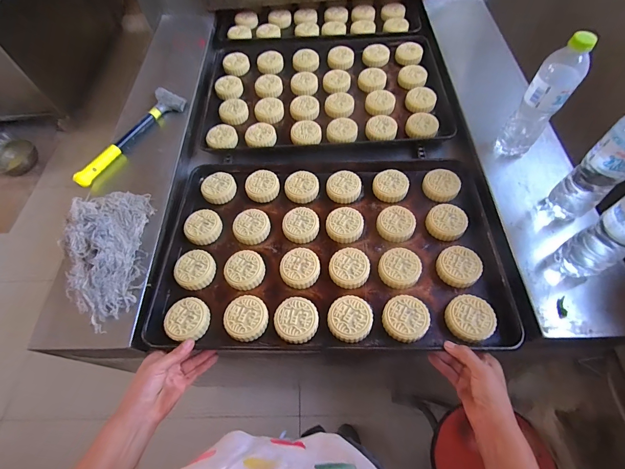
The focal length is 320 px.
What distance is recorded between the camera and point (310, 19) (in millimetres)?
1010

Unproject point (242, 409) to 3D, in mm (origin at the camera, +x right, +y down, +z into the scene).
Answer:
(-277, 694, 1266)

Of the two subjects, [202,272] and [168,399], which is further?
[202,272]

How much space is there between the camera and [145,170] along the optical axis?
73.6 centimetres

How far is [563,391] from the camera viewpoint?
81.4 centimetres

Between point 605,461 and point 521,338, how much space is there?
0.788 m

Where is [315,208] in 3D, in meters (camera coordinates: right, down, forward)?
(0.007, -0.054, 0.667)

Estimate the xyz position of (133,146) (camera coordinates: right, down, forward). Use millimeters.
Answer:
(-422, -208, 754)

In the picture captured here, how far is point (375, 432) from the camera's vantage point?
1237 millimetres

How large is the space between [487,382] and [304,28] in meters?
1.005

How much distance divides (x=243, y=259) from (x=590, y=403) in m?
0.865

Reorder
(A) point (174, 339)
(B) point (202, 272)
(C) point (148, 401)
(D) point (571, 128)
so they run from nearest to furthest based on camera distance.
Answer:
(C) point (148, 401) → (A) point (174, 339) → (B) point (202, 272) → (D) point (571, 128)

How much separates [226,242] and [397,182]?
1.216ft

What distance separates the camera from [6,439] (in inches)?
51.84

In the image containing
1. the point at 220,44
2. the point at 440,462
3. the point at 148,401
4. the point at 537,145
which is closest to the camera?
the point at 148,401

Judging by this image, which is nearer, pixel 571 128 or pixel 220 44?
pixel 220 44

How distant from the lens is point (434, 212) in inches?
24.29

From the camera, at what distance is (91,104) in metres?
2.255

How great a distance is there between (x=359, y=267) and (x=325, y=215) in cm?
14.1

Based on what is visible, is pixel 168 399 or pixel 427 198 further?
pixel 427 198

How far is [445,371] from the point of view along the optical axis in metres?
0.492

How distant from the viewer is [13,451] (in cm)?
131.2

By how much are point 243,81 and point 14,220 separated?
2.088 meters
